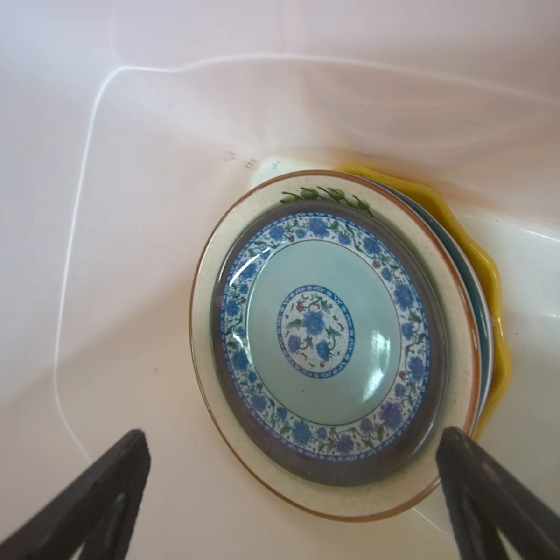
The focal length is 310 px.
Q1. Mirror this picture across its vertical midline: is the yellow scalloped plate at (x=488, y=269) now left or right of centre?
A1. left

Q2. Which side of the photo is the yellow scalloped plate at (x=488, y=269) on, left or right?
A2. right

